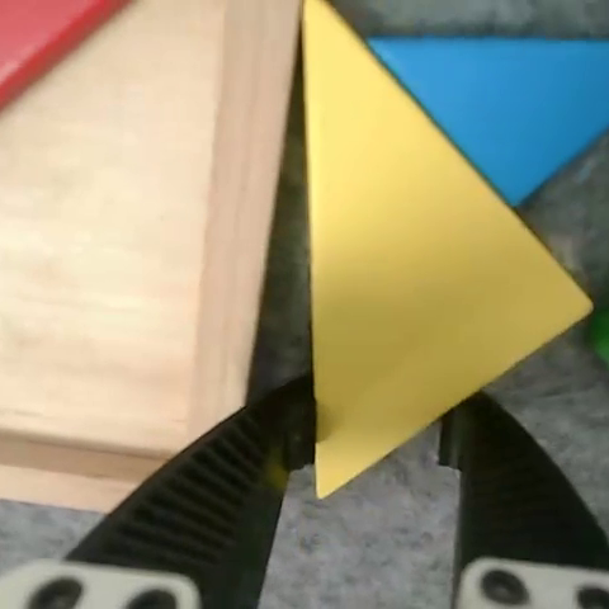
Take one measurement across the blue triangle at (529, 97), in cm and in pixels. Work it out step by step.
True size ≈ 2.4 cm
Endpoints: (526, 196), (531, 39)
Size in the image = √((531 − 526)² + (196 − 39)²) = 157 px
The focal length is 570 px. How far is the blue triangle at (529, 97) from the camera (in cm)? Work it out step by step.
Depth = focal length × true size ÷ size in the image = 570 × 2.4 ÷ 157 = 8.7 cm
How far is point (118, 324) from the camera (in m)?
0.12
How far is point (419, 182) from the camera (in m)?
0.09
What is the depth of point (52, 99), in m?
0.10
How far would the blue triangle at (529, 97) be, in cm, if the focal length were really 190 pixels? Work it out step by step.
Depth = focal length × true size ÷ size in the image = 190 × 2.4 ÷ 157 = 2.9 cm
